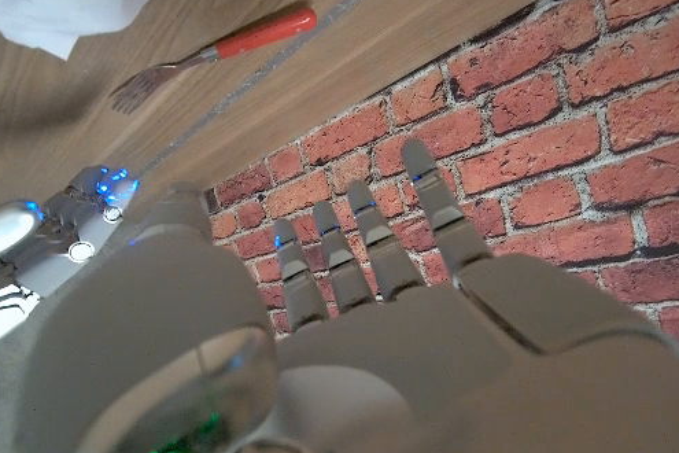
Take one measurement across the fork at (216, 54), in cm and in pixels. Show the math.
Physical span: about 20.5 cm
Edge pixels: (113, 102), (312, 10)
Span in pixels = sqrt((312 - 113)^2 + (102 - 10)^2) = 219 px
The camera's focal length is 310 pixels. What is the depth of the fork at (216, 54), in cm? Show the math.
Depth = focal length * physical span / span in pixels = 310 * 20.5 / 219 = 29.0 cm
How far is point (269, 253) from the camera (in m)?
0.756
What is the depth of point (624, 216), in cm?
42.0
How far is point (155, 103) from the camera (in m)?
0.324
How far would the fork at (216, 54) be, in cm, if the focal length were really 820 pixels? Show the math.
Depth = focal length * physical span / span in pixels = 820 * 20.5 / 219 = 76.8 cm
